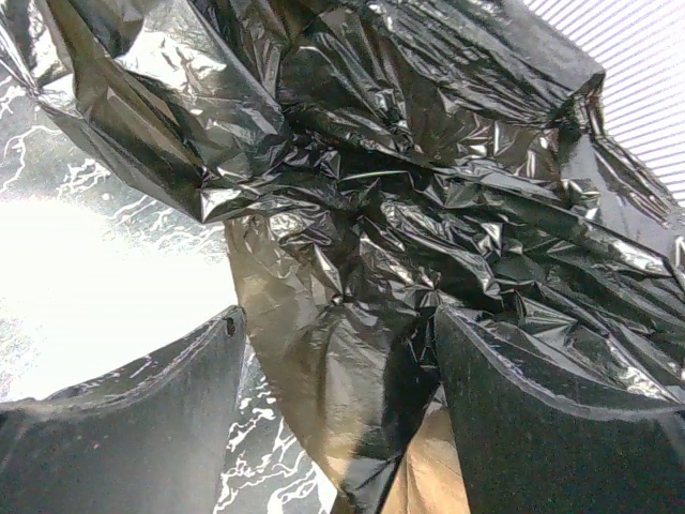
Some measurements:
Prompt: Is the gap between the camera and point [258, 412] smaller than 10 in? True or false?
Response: False.

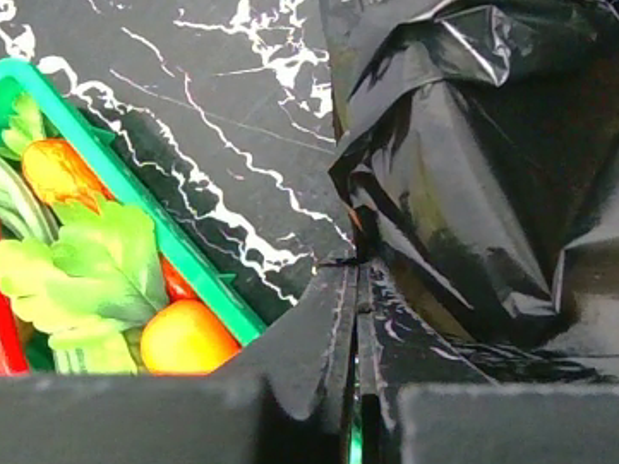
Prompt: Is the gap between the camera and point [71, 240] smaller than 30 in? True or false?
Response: True.

